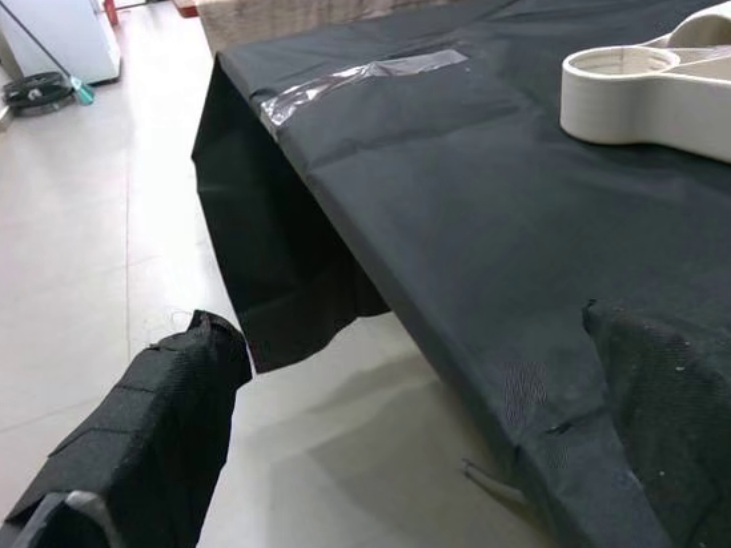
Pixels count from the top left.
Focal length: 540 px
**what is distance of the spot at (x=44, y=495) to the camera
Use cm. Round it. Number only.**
6

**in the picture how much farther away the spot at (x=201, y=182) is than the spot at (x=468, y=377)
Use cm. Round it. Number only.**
48

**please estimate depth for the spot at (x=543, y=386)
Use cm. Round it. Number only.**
15

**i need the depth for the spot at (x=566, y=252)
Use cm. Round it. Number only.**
21

